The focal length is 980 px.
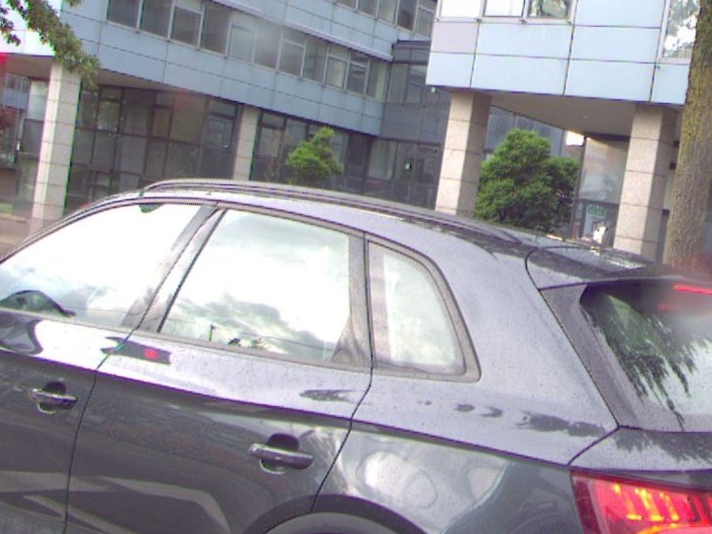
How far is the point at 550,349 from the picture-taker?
91.5 inches

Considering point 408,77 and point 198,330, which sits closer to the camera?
point 198,330

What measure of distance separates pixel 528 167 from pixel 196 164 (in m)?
15.0

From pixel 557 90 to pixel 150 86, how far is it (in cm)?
2271

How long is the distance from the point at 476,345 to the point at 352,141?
42589 mm

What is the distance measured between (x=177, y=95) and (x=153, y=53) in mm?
3782

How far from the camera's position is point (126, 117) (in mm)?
42879

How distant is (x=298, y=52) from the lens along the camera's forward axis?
45.5 meters

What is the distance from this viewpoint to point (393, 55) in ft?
148

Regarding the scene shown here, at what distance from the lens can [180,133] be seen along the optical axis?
1776 inches

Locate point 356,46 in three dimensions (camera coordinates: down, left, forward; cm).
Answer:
(-919, -12, 4317)

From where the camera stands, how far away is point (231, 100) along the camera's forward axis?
3932cm

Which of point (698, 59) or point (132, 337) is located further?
point (698, 59)

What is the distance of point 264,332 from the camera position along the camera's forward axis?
3.37 m

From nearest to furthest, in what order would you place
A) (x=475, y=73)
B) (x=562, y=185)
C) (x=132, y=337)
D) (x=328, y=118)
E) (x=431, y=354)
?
(x=431, y=354) → (x=132, y=337) → (x=475, y=73) → (x=562, y=185) → (x=328, y=118)

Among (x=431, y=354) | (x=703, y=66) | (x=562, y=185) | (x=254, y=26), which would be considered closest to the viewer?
(x=431, y=354)

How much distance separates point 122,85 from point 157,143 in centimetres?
260

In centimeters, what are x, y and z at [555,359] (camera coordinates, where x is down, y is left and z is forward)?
(21, -48, 232)

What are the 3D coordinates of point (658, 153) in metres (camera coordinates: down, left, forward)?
(-2.26, -6.16, 19.33)

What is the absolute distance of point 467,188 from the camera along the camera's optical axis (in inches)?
909

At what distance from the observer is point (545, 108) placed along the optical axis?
2322 centimetres

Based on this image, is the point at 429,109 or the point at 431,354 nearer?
the point at 431,354

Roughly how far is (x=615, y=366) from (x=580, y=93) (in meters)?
18.8
